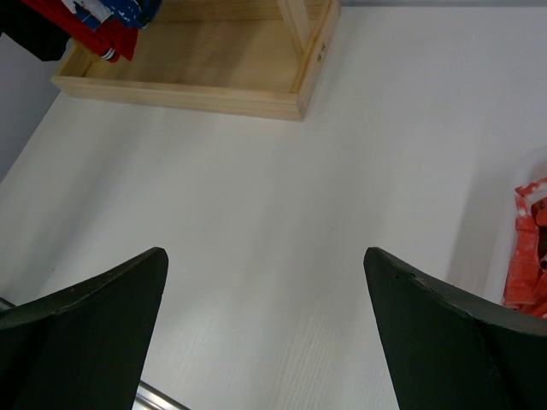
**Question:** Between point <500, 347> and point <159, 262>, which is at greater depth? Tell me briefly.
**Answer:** Looks like point <159, 262>.

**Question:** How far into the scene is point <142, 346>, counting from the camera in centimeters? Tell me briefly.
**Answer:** Looks like 12.1 cm.

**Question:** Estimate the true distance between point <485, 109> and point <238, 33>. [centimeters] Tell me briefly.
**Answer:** About 46.8 cm.

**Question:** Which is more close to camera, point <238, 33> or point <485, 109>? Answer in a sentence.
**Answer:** Pretty sure it's point <485, 109>.

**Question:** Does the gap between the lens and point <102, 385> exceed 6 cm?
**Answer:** Yes

